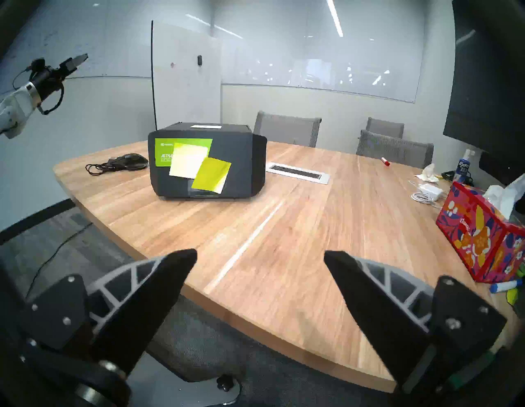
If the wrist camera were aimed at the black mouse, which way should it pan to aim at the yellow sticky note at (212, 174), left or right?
right
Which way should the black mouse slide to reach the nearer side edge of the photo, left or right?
left
